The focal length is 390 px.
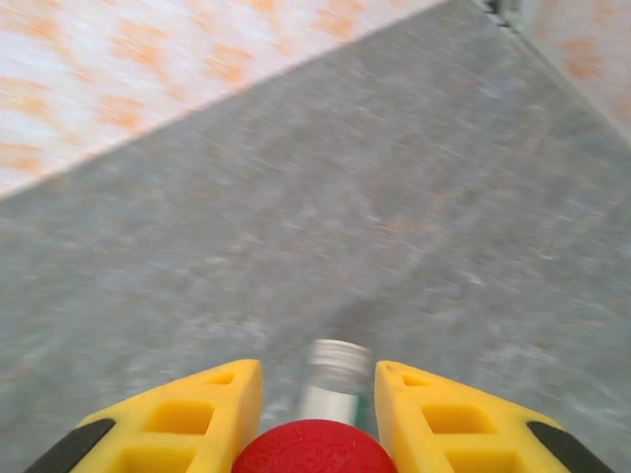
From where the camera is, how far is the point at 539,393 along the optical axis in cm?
26.2

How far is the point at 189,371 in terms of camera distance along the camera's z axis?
0.330m

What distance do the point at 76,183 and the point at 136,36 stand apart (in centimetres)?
19.8

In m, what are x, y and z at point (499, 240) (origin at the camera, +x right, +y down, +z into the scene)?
(0.148, 0.006, 0.316)

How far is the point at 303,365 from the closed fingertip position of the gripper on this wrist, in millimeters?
228

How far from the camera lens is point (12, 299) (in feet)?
1.365

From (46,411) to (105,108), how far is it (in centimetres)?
32.7

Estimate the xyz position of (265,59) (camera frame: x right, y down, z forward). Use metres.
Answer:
(-0.065, -0.210, 0.463)

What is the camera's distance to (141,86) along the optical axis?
445 millimetres

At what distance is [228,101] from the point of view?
1.571 feet

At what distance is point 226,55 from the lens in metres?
0.444

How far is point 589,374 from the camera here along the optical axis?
0.260 meters

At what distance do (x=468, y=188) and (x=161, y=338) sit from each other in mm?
310

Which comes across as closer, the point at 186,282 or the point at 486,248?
the point at 486,248

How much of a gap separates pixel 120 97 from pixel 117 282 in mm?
219

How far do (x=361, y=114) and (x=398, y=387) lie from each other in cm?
37.6

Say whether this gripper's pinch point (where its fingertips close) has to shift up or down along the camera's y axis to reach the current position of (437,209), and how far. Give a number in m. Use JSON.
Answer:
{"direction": "up", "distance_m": 0.056}

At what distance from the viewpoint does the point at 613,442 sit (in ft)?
0.790

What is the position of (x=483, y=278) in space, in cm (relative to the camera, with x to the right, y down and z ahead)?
(13.1, 3.6, 30.6)

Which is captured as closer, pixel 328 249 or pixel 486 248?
pixel 486 248

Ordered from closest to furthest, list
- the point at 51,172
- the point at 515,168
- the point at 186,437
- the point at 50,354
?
1. the point at 186,437
2. the point at 515,168
3. the point at 50,354
4. the point at 51,172

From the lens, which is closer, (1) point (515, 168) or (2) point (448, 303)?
(2) point (448, 303)

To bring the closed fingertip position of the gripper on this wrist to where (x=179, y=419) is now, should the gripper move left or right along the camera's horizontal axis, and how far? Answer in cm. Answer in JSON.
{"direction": "left", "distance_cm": 2.6}

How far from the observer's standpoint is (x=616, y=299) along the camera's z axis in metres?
0.276

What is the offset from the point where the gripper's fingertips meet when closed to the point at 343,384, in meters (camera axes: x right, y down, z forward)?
(0.016, 0.065, 0.161)

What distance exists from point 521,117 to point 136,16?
392mm

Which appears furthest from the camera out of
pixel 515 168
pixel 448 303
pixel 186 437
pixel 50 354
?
pixel 50 354
